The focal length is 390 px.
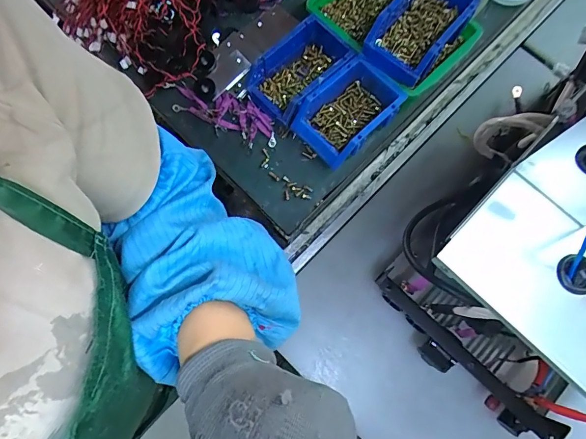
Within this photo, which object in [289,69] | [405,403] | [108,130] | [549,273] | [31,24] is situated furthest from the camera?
[289,69]

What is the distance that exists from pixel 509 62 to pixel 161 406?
822 mm

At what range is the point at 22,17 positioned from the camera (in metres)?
0.177

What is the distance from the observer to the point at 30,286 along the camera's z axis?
0.188 meters

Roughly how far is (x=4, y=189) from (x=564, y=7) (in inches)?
39.93

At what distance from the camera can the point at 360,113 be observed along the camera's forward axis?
0.655 metres

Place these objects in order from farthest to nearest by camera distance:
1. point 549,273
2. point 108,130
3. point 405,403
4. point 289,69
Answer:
point 289,69
point 405,403
point 549,273
point 108,130

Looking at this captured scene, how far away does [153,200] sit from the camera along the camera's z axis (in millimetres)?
289

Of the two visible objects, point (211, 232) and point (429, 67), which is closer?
point (211, 232)

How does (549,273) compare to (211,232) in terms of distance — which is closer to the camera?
(211,232)

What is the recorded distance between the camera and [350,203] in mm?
660

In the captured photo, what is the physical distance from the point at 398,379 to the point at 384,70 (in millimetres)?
484

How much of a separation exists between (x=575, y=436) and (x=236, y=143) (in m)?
0.674

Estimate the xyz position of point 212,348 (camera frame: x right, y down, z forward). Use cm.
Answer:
(-4.8, 7.7, 23.2)

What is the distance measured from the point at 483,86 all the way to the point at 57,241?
74.9 cm

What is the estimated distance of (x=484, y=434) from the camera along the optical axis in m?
0.565

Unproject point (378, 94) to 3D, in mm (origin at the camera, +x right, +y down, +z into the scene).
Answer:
(143, -209, 645)

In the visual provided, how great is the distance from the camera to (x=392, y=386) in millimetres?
600

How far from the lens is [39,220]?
0.188 m

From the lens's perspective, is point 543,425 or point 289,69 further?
point 289,69

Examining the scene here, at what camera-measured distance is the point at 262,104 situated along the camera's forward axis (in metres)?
0.646

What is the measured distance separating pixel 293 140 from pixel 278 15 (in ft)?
0.836

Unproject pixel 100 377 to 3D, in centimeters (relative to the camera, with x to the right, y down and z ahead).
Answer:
(-11.2, 9.2, 22.8)
